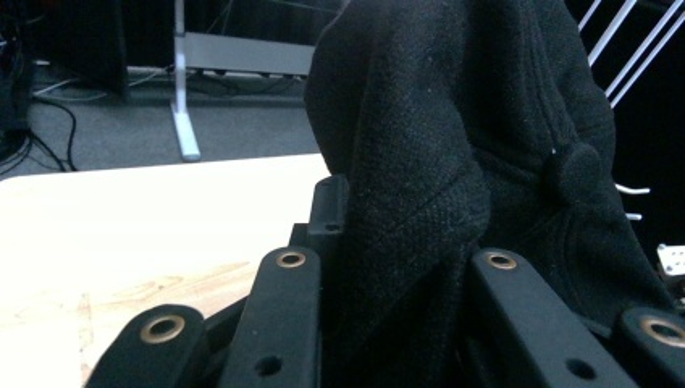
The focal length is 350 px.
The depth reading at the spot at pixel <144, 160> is 1.385 metres.
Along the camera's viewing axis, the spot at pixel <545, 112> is 0.100 metres out.
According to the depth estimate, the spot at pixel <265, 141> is 1.730 metres from the camera.
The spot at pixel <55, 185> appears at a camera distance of 0.413 metres.
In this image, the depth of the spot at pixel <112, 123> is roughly 1.521 metres.
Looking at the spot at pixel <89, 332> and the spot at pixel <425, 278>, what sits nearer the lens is the spot at pixel <425, 278>.
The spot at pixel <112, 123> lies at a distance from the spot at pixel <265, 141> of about 0.663 metres.
